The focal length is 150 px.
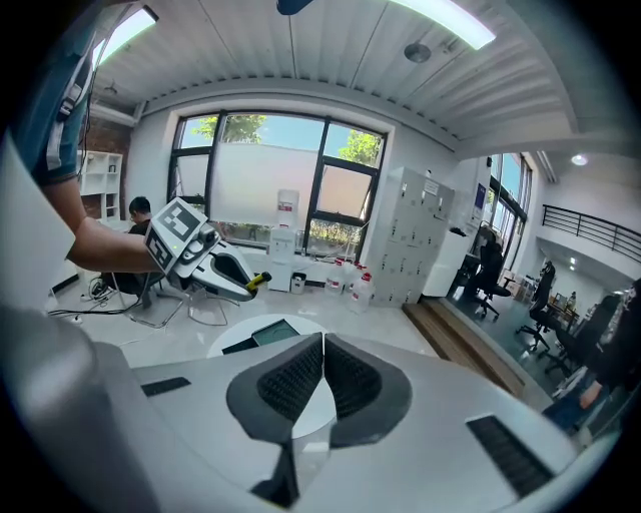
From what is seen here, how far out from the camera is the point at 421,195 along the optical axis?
5.679ft

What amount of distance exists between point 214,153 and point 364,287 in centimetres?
324.5

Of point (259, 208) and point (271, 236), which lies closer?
point (271, 236)

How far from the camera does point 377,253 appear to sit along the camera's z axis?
210.8 centimetres

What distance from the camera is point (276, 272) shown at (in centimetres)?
209.0

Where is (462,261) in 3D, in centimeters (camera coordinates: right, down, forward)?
(239.3, 7.7, 204.3)

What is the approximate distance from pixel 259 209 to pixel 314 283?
5.139ft

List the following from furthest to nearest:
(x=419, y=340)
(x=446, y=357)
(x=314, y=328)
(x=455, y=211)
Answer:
(x=455, y=211)
(x=419, y=340)
(x=446, y=357)
(x=314, y=328)

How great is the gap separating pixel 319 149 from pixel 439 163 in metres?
2.12

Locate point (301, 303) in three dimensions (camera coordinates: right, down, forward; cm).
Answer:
(-28.8, 65.2, 204.8)

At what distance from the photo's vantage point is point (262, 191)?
231.7cm

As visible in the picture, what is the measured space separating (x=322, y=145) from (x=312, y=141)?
170mm

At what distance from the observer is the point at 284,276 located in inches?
83.63

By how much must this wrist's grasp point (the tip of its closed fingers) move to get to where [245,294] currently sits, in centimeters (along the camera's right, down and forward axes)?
(-12.1, 1.0, 12.6)

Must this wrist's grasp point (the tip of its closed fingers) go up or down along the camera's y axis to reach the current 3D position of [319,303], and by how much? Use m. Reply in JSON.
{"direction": "down", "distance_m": 0.620}

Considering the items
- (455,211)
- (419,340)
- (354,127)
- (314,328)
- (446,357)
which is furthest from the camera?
(455,211)

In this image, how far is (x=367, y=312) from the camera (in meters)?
2.10

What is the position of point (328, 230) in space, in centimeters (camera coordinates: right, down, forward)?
(9.6, -45.2, 263.6)

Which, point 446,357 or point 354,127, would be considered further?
point 354,127

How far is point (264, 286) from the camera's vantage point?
2.24 m

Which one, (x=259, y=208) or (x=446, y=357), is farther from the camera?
(x=259, y=208)

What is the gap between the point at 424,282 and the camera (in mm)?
2185

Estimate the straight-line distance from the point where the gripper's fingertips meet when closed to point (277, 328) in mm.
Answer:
525

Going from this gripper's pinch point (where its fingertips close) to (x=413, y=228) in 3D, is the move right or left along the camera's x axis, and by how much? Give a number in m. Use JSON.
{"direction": "right", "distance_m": 1.248}

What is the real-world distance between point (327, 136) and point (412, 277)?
2.65 m

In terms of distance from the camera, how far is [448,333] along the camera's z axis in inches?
64.00

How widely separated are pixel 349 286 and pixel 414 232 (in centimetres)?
125.6
